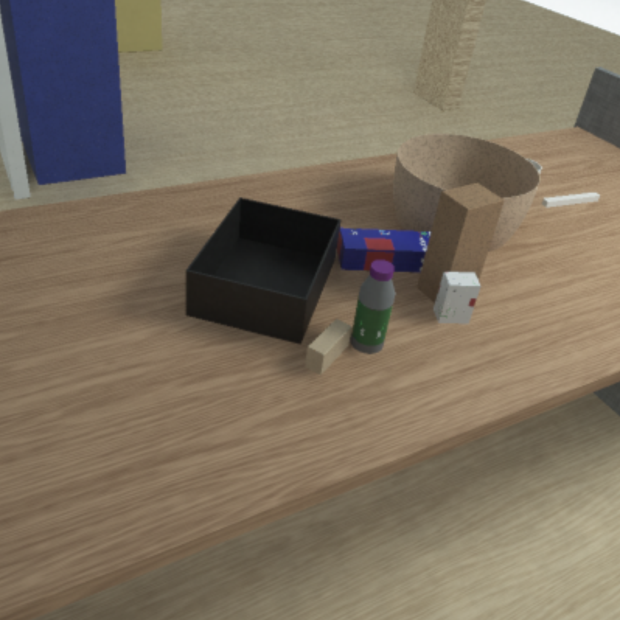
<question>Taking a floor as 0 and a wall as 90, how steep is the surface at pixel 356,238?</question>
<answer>0°</answer>
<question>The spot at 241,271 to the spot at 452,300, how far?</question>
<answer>326 mm</answer>
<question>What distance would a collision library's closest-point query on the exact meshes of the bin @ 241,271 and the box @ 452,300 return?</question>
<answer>171 mm</answer>
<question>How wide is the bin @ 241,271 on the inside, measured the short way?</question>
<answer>165 mm</answer>
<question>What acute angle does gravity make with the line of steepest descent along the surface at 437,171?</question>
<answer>12°</answer>
